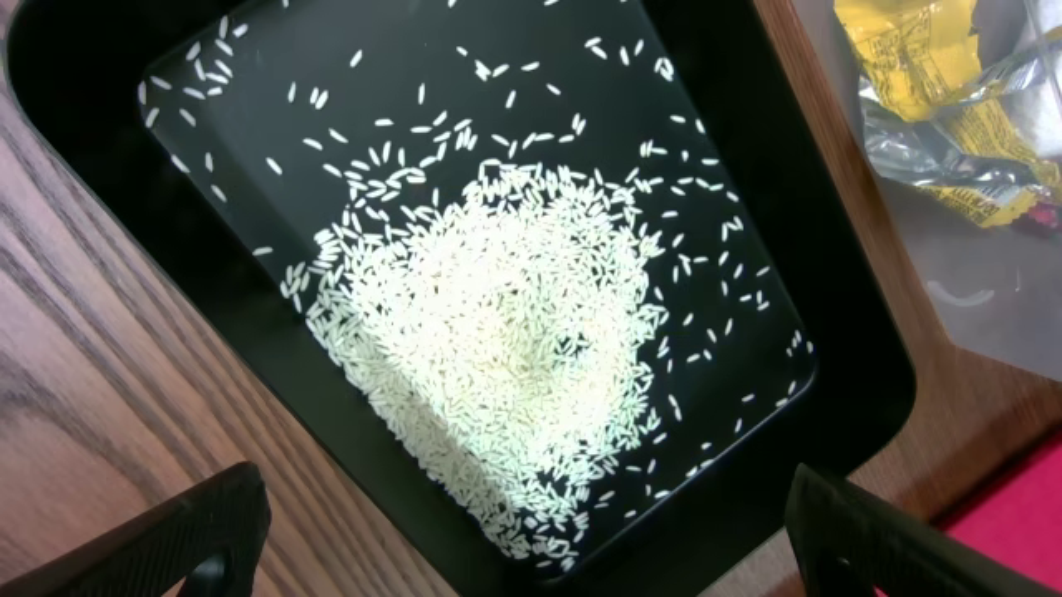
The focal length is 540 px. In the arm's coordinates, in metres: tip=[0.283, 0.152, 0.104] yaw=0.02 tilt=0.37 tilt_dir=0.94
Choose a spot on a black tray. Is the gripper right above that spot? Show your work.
Black tray: at (83, 48)
Spot straight below the gripper: (461, 341)
Gap right in the picture ≈ -0.102 m
Gap up in the picture ≈ 0.090 m
Picture right, in the arm's axes = (cos(yaw), sin(yaw)) = (cos(0.02), sin(0.02)) = (1.000, 0.020)
Picture up, in the arm's axes = (-sin(yaw), cos(yaw)) = (-0.020, 1.000)
Move = gap right × picture right + gap up × picture up = -0.102 × (1.000, 0.020) + 0.090 × (-0.020, 1.000) = (-0.104, 0.088) m
Target = tip + move = (0.283, 0.152) + (-0.104, 0.088) = (0.179, 0.240) m
Distance to move = √((-0.104)² + 0.088²) = 0.136 m
Lined up (within 0.02 m)? 0.136 ≥ 0.02, so no
